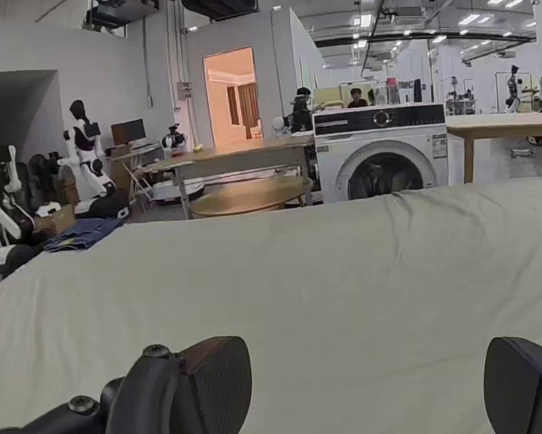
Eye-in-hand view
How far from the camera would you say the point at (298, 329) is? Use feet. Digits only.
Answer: 1.4
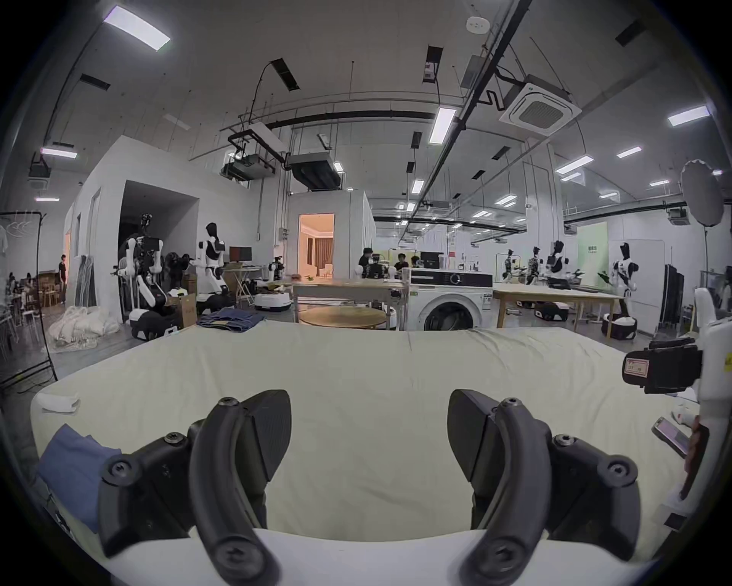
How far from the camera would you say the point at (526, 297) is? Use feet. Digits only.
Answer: 4.2
